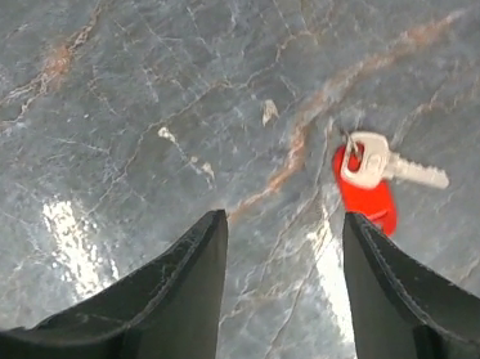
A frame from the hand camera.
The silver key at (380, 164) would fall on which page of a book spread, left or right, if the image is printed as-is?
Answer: Right
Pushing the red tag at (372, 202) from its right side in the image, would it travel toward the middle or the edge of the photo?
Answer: The middle
